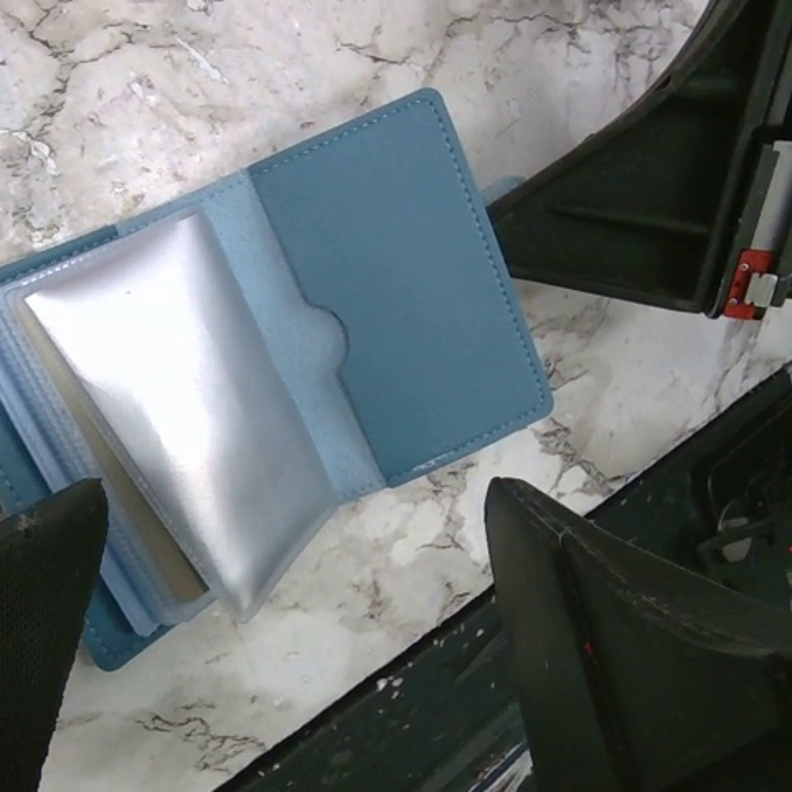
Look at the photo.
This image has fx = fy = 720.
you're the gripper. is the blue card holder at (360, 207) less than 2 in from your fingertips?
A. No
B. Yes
A.
